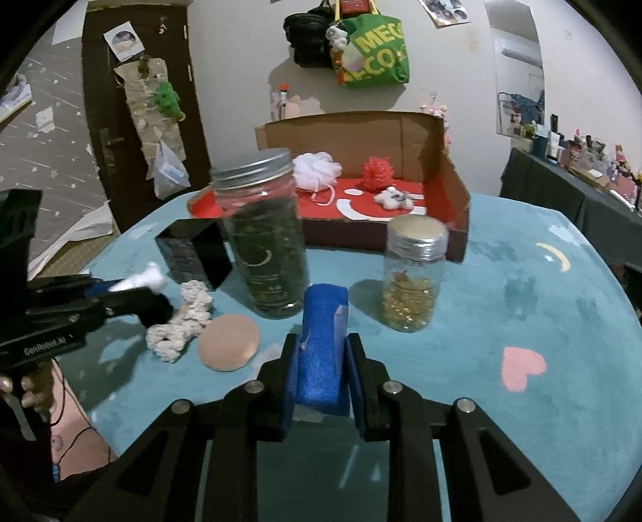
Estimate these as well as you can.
Q1. how far away is point <399, 75> from the camera in this shot
A1. 0.756 m

Q2. Depth estimate for the white puff at <317, 171>, please.
A2. 0.389 m

Q3. how far point <399, 75> from the white puff at <317, 171>
A3. 0.861 m

Q4. Which of point <231, 202> and point <480, 310> is the camera farther from?
A4. Point <480, 310>

Q5. From the camera, how far is point <208, 334>?
A5. 0.186 m

